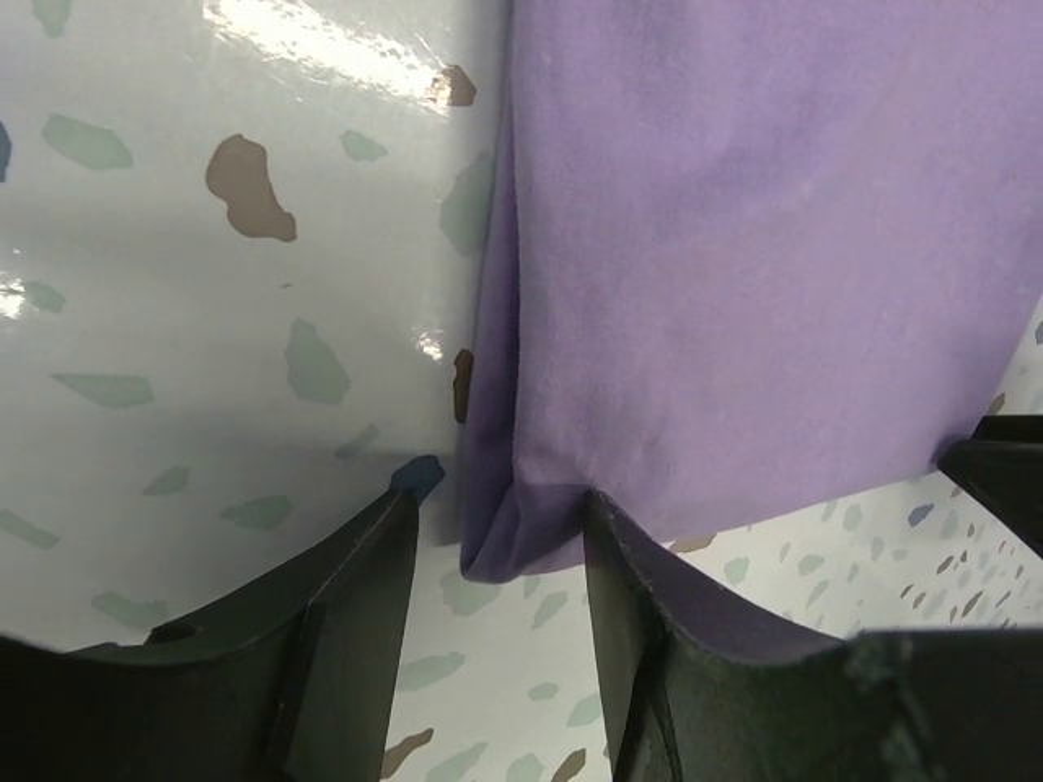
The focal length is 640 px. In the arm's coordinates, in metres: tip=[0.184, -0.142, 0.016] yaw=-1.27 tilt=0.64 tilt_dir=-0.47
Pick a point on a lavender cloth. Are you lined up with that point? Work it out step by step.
Lavender cloth: at (761, 276)
Spot straight below the gripper: (485, 488)
Offset right in the image ≈ 0.082 m
Offset up in the image ≈ 0.045 m
Image right, in the arm's axes = (cos(yaw), sin(yaw)) = (cos(-1.27), sin(-1.27)) = (0.296, -0.955)
Image up, in the arm's axes = (-sin(yaw), cos(yaw)) = (0.955, 0.296)
Move = offset right * image right + offset up * image up = 0.082 * (0.296, -0.955) + 0.045 * (0.955, 0.296) = (0.067, -0.065) m
Goal = tip + move = (0.184, -0.142) + (0.067, -0.065) = (0.251, -0.207) m
Distance to move = sqrt(0.067^2 + (-0.065)^2) = 0.093 m
Lined up (within 0.02 m)? 0.093 >= 0.02, so no
